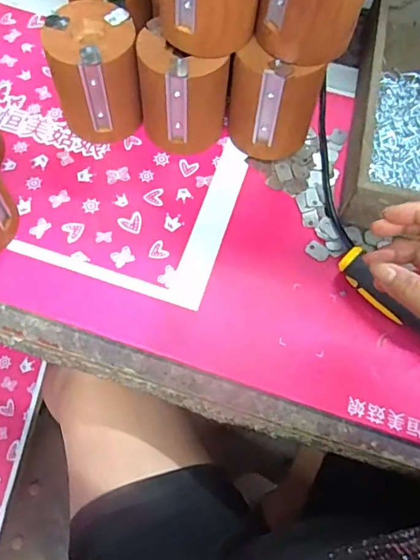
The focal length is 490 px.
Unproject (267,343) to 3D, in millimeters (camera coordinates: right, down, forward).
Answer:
(47, 52, 402)

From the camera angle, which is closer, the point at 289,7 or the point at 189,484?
the point at 289,7

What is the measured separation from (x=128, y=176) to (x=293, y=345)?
0.720 ft

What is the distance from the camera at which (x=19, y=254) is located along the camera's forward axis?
1.379 feet

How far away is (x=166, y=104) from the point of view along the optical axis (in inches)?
16.26

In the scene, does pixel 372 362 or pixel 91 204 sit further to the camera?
pixel 91 204

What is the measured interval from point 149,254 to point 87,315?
2.99 inches

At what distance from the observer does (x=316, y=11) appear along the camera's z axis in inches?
13.56

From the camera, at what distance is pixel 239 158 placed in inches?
18.67

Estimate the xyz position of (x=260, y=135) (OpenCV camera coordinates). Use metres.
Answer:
(0.046, -0.133, 0.446)

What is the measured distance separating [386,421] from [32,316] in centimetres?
29.6

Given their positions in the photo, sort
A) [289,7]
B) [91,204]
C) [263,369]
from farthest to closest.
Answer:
1. [91,204]
2. [263,369]
3. [289,7]

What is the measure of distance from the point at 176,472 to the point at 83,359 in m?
0.128

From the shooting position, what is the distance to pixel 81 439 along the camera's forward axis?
0.422 metres

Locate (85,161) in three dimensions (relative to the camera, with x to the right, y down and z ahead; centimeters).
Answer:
(-12.1, -11.5, 46.6)

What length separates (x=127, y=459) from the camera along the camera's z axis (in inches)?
16.43

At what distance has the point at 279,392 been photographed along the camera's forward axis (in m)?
0.393

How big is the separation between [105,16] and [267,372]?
0.332 meters

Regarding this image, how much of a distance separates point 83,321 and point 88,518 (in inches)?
6.54

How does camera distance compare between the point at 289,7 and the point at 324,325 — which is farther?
the point at 324,325

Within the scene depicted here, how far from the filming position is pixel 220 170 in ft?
1.536

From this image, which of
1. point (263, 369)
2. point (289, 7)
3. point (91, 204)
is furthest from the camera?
point (91, 204)

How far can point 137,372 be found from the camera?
0.391 m
